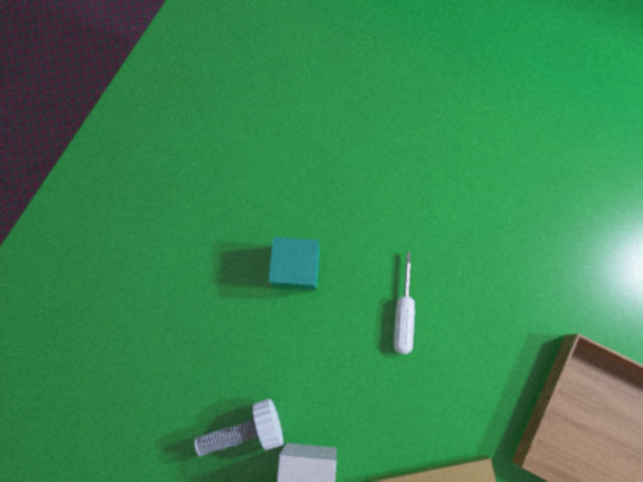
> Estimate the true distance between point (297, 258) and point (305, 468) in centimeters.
16.5
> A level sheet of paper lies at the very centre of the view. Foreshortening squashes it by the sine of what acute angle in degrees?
78
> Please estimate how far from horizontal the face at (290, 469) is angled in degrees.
0
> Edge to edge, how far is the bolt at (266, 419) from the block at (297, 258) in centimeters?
9.6
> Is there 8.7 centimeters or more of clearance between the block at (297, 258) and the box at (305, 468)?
yes
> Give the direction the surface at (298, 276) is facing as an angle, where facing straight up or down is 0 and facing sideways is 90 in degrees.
0
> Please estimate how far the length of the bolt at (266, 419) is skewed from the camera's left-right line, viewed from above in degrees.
17
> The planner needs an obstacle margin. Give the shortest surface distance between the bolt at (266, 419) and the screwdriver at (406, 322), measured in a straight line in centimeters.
11.5
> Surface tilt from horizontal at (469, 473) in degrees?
0
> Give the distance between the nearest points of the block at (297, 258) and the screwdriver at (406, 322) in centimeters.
7.3
